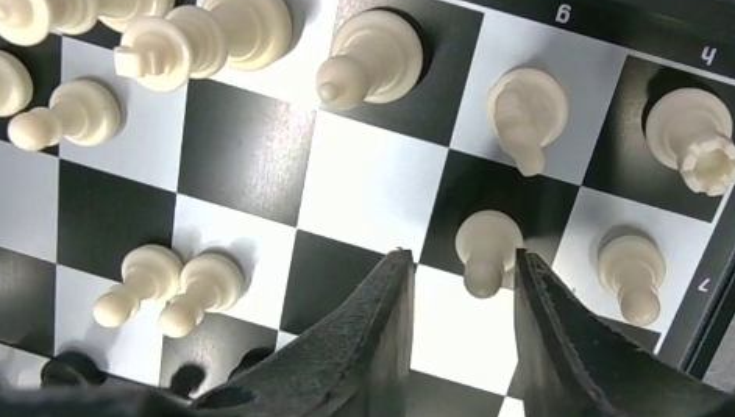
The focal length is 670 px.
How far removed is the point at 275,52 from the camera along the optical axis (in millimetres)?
149

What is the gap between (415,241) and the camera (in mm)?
166

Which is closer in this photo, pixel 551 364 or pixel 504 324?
pixel 551 364

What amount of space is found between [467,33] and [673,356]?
0.096m

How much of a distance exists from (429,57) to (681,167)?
0.059 meters

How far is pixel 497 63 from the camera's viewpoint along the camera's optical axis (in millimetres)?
144

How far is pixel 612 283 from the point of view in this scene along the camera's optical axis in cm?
14.9

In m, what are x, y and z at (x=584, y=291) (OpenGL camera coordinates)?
(0.053, -0.020, -0.160)

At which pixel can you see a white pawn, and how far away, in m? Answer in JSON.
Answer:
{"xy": [487, 249], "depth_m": 0.153}

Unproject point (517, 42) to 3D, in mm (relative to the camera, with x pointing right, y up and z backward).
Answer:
(32, 36, -141)

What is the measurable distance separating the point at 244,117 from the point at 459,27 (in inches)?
2.20

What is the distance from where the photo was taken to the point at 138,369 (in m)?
0.205

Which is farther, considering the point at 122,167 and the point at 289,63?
the point at 122,167

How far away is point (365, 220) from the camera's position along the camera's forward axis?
0.550ft

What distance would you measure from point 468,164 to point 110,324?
0.092 meters

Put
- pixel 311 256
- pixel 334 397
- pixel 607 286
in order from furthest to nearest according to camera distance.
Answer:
pixel 311 256 > pixel 607 286 > pixel 334 397

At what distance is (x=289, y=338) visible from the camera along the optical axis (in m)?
0.188

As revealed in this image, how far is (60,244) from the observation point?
7.63 inches
